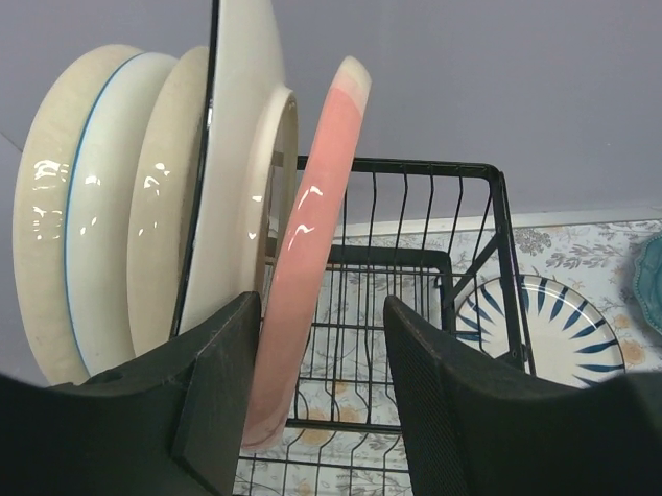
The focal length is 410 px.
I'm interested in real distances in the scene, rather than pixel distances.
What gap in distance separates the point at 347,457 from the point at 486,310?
0.245 m

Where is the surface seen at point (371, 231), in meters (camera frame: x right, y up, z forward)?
(0.053, 0.022, 0.540)

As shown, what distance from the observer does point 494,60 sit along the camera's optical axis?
1.203ft

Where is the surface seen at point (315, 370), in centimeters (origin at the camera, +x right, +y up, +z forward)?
(-1.9, -15.0, 50.0)

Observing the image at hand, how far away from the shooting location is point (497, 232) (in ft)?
1.031

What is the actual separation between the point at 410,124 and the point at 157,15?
0.834ft

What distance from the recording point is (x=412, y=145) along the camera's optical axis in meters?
0.461

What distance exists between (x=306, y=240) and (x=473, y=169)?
9.87 inches

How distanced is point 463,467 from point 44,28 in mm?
408

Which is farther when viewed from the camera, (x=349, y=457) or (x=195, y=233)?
(x=349, y=457)

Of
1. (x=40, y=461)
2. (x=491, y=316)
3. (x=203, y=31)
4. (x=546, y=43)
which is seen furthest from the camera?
(x=491, y=316)

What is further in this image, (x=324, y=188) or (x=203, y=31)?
(x=203, y=31)

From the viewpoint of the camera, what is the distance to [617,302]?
52.9cm

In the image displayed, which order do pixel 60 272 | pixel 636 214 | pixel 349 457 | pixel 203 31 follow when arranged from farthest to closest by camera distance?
pixel 636 214 → pixel 349 457 → pixel 203 31 → pixel 60 272

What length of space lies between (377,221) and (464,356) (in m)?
0.502

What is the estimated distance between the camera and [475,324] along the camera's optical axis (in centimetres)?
51.2

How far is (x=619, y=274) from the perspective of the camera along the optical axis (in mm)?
545

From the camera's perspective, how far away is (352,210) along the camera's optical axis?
1.811 feet

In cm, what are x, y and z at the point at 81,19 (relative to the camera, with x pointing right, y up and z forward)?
(-19.3, 17.7, 31.1)

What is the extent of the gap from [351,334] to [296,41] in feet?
1.108

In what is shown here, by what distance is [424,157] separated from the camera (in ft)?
1.569

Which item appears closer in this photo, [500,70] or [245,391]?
[245,391]

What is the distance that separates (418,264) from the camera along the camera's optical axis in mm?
505
